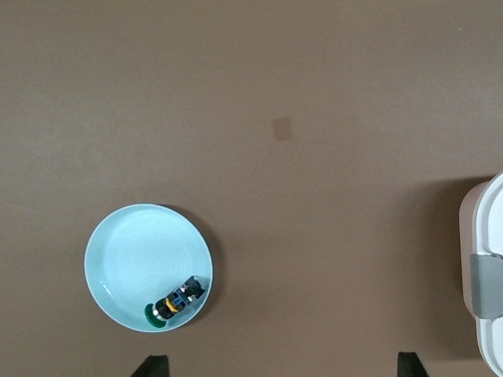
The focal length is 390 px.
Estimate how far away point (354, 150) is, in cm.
52.4
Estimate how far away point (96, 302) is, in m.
0.572
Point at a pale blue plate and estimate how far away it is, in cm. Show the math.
Position in the image: (144, 250)
Endpoints: (85, 268), (212, 268)
Apparent size = 212 - 85 = 127 px
Real size ~ 18.5 cm
Depth = focal length * real size / apparent size = 390 * 18.5 / 127 = 56.8 cm
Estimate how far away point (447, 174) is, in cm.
51.9
